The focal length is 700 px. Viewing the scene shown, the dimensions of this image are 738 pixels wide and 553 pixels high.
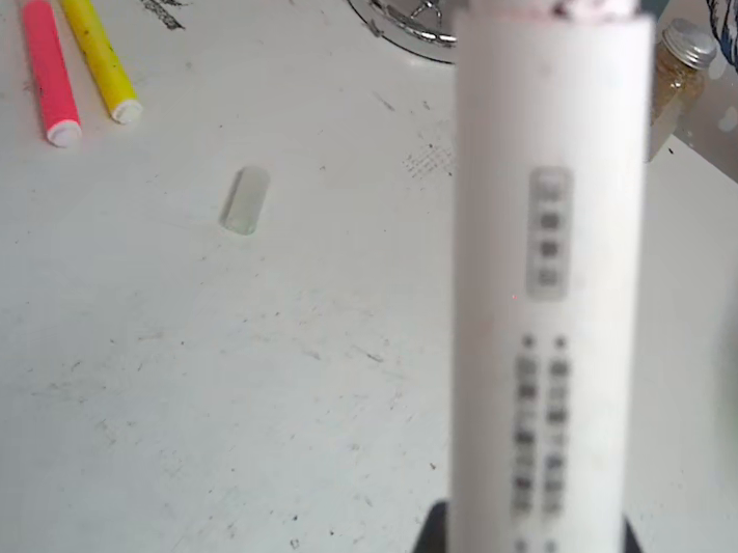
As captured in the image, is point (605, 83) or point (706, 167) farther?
point (706, 167)

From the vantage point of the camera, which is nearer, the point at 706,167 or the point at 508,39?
the point at 508,39

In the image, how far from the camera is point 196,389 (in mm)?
350

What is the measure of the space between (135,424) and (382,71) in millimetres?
289

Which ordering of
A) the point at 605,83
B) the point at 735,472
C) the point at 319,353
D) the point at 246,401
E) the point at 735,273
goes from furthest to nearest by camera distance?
1. the point at 735,273
2. the point at 735,472
3. the point at 319,353
4. the point at 246,401
5. the point at 605,83

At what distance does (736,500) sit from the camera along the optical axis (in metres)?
0.400

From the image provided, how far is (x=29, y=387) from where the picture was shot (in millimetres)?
331

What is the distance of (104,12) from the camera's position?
1.518 ft

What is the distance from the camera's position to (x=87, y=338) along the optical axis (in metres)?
0.349

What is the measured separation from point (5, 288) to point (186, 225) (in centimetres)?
8.0

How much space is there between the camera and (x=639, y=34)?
4.6 centimetres

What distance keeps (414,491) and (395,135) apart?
8.91 inches

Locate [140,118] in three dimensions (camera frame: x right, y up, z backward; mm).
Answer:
(-125, 87, -425)

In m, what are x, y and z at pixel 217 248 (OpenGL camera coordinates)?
(-0.074, 0.017, -0.393)

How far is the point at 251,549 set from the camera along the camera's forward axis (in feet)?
1.053

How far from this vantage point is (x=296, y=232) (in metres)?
0.412

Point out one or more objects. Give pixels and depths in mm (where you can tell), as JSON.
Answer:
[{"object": "pink pen", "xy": [50, 65], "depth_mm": 410}, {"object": "clear cap", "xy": [245, 201]}]

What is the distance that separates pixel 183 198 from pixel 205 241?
0.028 meters
